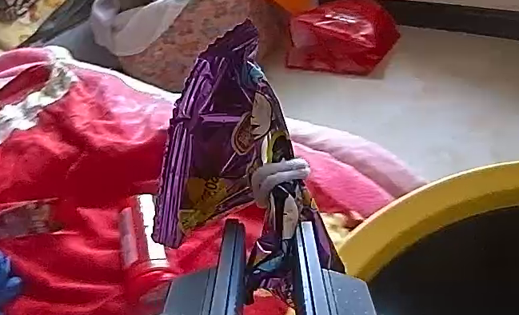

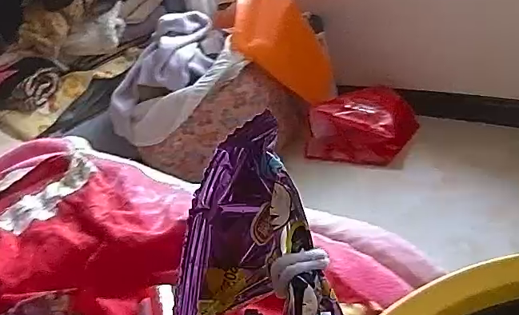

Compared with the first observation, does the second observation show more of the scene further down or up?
up
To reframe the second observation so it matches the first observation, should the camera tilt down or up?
down
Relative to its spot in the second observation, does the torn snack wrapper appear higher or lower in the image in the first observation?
higher
